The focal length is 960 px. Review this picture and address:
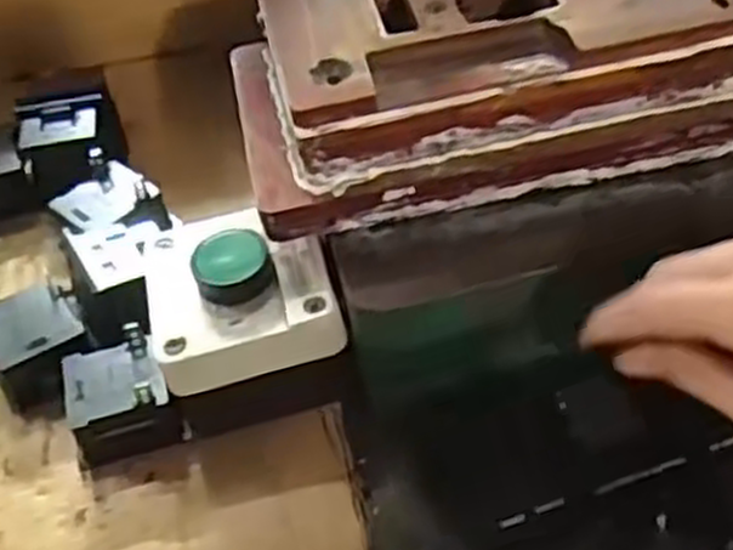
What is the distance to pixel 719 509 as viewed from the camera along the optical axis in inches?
12.88

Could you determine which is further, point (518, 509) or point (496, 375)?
point (496, 375)

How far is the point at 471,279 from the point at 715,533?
0.122m

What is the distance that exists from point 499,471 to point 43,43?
0.352 meters

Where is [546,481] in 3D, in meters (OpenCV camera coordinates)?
(0.067, 0.077, 0.353)

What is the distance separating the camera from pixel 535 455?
0.362 meters

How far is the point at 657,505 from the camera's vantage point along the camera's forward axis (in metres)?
0.334

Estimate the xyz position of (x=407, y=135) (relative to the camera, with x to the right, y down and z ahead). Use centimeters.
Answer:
(1.5, -4.9, 34.0)

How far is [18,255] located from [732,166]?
0.316m

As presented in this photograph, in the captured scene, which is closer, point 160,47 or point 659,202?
point 659,202

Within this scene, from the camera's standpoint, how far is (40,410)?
398 millimetres

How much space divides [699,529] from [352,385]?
0.142m

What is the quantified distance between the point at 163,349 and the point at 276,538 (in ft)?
0.261

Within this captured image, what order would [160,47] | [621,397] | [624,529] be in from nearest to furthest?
[624,529] → [621,397] → [160,47]

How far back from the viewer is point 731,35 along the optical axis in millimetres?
338

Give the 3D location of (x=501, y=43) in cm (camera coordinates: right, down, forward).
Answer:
(5.0, -8.5, 34.9)

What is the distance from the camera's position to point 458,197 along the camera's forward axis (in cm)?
35.6

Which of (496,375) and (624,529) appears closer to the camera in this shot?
(624,529)

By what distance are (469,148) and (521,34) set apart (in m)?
0.046

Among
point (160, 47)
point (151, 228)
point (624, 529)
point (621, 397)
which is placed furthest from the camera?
point (160, 47)

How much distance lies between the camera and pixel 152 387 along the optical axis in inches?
14.39

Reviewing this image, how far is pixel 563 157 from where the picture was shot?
35.2cm

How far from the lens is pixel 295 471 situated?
368mm
